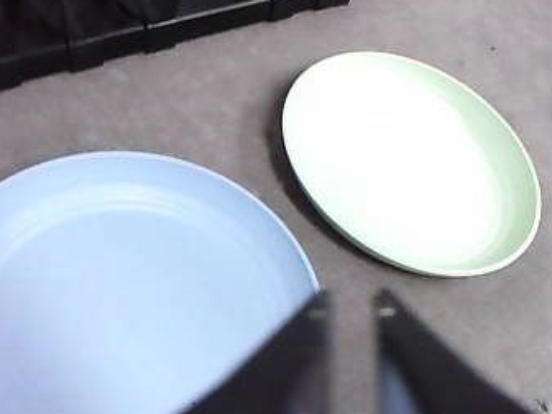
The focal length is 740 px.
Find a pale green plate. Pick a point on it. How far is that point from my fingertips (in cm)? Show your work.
Where the fingertips would meet: at (352, 314), depth: about 13.3 cm
Pale green plate: at (408, 161), depth: about 55.3 cm
Forward = object depth - fingertip depth = 55.3 - 13.3 = 42.0 cm
Right of the fingertips: about 4.1 cm
Down from the fingertips: about -2.9 cm
Total distance = sqrt(forward^2 + right^2 + down^2) = sqrt(42.0^2 + 4.1^2 + (-2.9)^2) = 42.3 cm
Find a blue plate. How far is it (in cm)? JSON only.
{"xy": [104, 285], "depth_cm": 40.6}
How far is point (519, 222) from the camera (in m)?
0.546
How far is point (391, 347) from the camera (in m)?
0.107
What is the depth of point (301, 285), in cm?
43.3
